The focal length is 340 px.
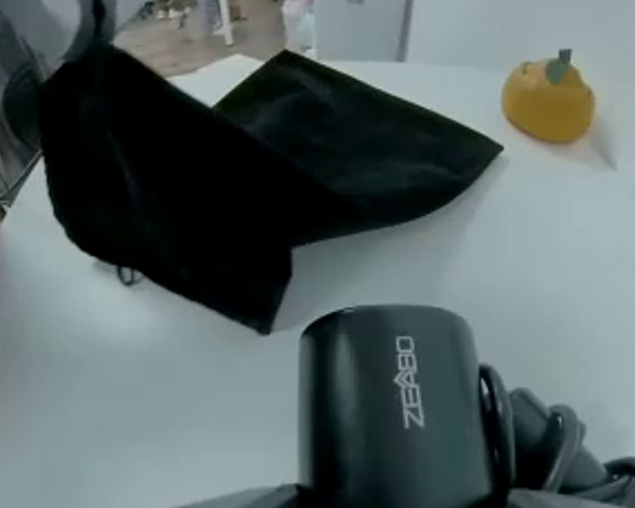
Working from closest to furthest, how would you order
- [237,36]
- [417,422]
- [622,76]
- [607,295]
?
[417,422] → [607,295] → [622,76] → [237,36]

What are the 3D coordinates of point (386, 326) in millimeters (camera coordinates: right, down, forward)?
(23, 24, 110)

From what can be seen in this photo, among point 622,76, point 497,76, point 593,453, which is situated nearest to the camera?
point 593,453

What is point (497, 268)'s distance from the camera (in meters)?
0.20

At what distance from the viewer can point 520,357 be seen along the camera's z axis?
0.531ft

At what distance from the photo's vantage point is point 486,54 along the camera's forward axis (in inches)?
21.55

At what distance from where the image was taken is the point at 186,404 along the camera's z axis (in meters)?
0.16

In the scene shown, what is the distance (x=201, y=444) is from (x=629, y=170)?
0.43 metres

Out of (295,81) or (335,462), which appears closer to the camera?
(335,462)

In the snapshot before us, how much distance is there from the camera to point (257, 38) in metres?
3.05

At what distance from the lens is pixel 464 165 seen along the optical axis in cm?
25.7

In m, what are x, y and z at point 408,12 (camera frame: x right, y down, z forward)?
(0.256, -0.807, 0.994)

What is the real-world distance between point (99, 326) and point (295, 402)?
135 millimetres

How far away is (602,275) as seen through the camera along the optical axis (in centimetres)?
19.3

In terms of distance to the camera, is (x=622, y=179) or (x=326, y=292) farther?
(x=622, y=179)

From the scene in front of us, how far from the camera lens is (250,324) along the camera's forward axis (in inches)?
7.40

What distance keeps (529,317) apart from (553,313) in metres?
0.02

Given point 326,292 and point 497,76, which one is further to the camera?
point 497,76

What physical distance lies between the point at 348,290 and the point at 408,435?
0.11m

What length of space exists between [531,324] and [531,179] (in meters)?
0.15

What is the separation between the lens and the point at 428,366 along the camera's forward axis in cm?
10.2

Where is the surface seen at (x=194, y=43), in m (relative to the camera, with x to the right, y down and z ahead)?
(-1.238, -2.047, 3.141)

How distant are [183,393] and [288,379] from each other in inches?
2.25
